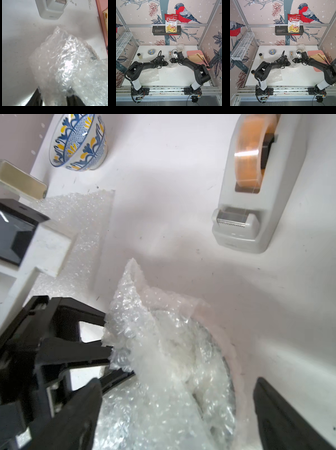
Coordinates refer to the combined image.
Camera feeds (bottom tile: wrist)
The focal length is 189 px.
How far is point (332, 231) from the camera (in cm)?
15.8
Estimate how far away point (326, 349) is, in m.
0.144
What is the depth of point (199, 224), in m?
0.219
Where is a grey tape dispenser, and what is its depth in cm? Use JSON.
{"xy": [251, 201], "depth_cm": 16.5}
